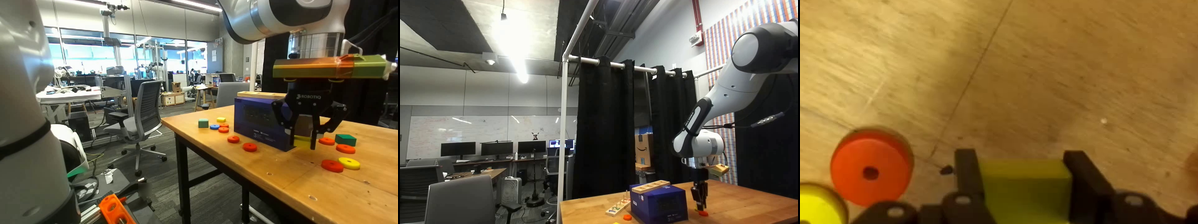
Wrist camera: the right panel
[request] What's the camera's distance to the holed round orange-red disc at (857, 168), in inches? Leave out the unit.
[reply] 7.6
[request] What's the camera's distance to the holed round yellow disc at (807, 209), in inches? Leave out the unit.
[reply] 7.7
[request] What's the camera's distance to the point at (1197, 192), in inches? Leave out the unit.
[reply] 9.0
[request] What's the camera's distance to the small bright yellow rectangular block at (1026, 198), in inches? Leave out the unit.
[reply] 6.1
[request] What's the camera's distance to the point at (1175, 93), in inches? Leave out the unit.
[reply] 8.3
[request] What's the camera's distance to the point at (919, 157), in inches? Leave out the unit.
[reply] 8.0
